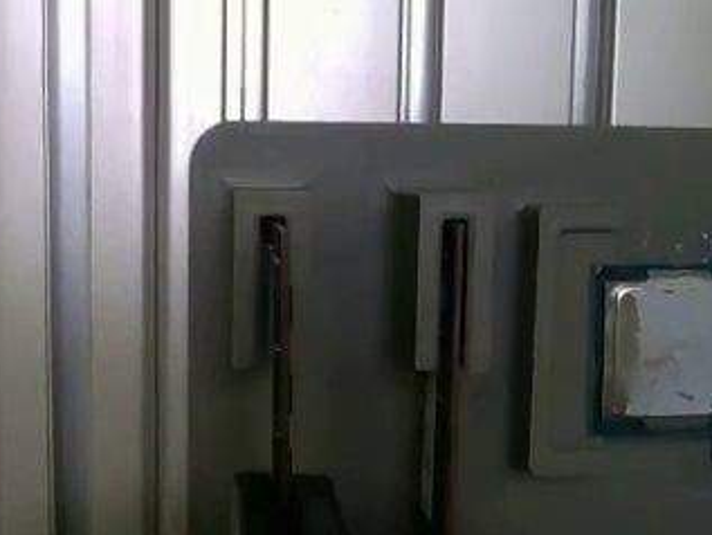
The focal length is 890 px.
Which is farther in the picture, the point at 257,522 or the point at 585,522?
the point at 585,522

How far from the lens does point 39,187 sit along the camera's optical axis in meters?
0.19

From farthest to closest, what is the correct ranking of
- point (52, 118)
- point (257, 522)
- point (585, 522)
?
point (585, 522) > point (52, 118) > point (257, 522)

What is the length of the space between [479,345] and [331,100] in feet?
0.21

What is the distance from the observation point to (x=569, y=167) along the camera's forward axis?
19.9 centimetres

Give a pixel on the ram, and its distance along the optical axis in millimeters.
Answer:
(279,363), 176 millimeters

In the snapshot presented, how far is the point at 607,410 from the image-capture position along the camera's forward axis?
19.7 centimetres

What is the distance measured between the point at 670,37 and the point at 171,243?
121 mm

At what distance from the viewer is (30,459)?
19.5cm

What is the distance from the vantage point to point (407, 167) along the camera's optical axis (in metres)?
0.19

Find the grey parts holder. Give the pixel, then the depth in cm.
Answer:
(396, 167), 19.3 cm

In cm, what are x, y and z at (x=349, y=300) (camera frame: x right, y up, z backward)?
(-0.2, -0.7, -19.3)

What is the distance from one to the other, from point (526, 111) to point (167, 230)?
8.5cm

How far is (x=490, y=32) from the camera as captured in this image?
0.20 metres

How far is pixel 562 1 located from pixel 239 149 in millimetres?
80

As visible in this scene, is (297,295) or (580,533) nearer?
(297,295)

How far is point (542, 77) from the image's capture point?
206mm

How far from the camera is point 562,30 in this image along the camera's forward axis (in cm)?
20.6

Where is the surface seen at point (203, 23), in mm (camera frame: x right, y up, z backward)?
(-34, 54, -192)
